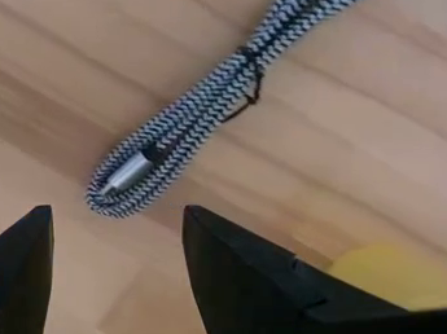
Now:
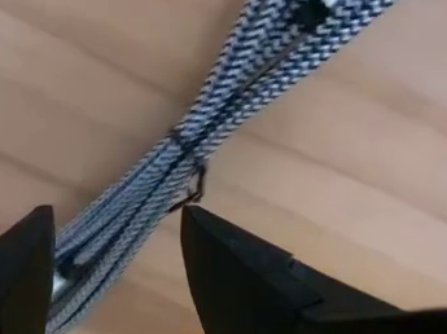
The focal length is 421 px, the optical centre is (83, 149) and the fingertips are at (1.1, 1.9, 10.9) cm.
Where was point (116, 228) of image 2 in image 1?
[178, 134]
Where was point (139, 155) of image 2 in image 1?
[208, 72]
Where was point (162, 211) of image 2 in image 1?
[218, 120]
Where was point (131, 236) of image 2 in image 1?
[188, 143]
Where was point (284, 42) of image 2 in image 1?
out of view
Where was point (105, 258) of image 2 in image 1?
[170, 156]
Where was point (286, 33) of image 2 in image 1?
out of view
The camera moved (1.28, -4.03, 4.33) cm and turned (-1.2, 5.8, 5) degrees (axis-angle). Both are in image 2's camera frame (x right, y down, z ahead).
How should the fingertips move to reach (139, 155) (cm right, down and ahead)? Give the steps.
In image 1: (208, 72)
Lens distortion: small
Corrected for the turn = (208, 72) rotated by (1.2, -5.8, -5) degrees = (156, 56)
Parallax in y = 56 - 155 = -99 px
Pixels from centre = 56 - 149 = -93 px
Depth = (focal length * move down - pixels from centre * move ahead) / parallax = (421 * (-4.03) - (-93) * 4.33) / (-99) = (-1696.63 - (-402.69)) / (-99) = -1293.94 / (-99) = 13.1 cm
Right of the camera = (x - centre x) * depth / focal length = (139 - 83) * 13.1 / 421 = 1.7 cm
Down from the camera = (y - centre y) * depth / focal length = (155 - 149) * 13.1 / 421 = 0.2 cm
From the fingertips = (right, down, depth) - fingertips = (1.7, 0.2, 13.1) - (1.1, 1.9, 10.9) = (0.6, -1.7, 2.2) cm
Is that point where the fingertips would close? no
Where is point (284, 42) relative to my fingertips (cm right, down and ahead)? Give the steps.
In image 1: out of view, so can't triangulate
Estimated depth ≈ 10.6 cm
Right of the camera = (x - centre x) * depth / focal length = (284 - 83) * 10.6 / 421 = 5.1 cm
Down from the camera = (y - centre y) * depth / focal length = (42 - 149) * 10.6 / 421 = -2.7 cm
From the fingertips = (right, down, depth) - fingertips = (5.1, -2.7, 10.6) - (1.1, 1.9, 10.9) = (4.0, -4.6, -0.3) cm
Is that point where the fingertips would close? no
